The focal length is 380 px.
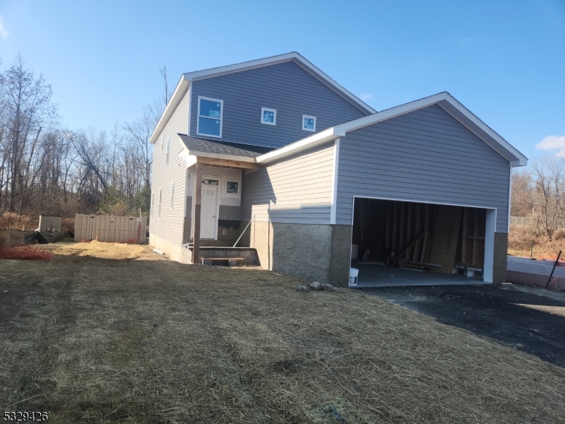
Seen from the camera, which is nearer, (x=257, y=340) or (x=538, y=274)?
(x=257, y=340)

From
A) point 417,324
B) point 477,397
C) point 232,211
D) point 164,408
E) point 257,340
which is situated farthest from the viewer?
point 232,211

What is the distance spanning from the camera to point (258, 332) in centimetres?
494

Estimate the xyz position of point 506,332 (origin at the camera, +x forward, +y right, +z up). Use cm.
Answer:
(579, 342, -184)

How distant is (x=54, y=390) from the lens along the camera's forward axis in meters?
3.04

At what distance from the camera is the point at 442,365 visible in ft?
13.6

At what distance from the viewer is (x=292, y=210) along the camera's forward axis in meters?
10.5

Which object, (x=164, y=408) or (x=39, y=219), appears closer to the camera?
(x=164, y=408)

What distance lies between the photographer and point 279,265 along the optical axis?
10875mm

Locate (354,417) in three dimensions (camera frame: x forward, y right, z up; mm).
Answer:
(2949, 558, -1602)

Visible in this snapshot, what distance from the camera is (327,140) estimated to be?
903 centimetres

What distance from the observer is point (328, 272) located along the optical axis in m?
8.78

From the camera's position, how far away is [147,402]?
2.97 meters

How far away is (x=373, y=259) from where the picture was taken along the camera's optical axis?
1602 cm

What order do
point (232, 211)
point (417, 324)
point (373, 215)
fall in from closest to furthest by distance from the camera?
point (417, 324), point (232, 211), point (373, 215)

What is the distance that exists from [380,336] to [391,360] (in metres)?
0.88

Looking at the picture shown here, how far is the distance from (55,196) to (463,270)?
3029 cm

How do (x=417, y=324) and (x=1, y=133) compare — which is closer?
(x=417, y=324)

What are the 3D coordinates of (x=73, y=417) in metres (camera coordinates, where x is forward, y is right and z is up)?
(2.69, -1.48, -1.45)

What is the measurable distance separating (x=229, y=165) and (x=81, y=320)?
749 cm

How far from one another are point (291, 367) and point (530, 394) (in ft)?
7.49

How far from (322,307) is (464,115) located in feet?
21.7

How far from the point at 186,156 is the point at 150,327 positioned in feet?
26.0
